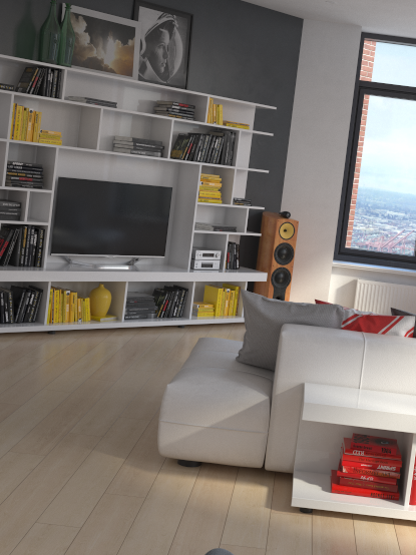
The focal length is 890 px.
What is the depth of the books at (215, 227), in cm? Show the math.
Opposite edges: (194, 226), (236, 228)
True span: about 39.0 cm
Span in the image = sqrt((236 - 194)^2 + (228 - 226)^2) = 42 px
Depth = focal length * true span / span in the image = 890 * 39.0 / 42 = 826.4 cm
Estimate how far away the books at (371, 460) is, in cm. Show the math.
Opposite edges: (340, 458), (401, 465)
True span: about 28.0 cm
Span in the image = sqrt((401 - 340)^2 + (465 - 458)^2) = 61 px
Depth = focal length * true span / span in the image = 890 * 28.0 / 61 = 408.5 cm
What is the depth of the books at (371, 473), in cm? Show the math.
Opposite edges: (338, 467), (398, 478)
True span: about 27.8 cm
Span in the image = sqrt((398 - 338)^2 + (478 - 467)^2) = 61 px
Depth = focal length * true span / span in the image = 890 * 27.8 / 61 = 405.6 cm
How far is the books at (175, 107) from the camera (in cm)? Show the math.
Opposite edges: (155, 105), (195, 109)
True span: about 35.3 cm
Span in the image = sqrt((195 - 155)^2 + (109 - 105)^2) = 40 px
Depth = focal length * true span / span in the image = 890 * 35.3 / 40 = 785.4 cm
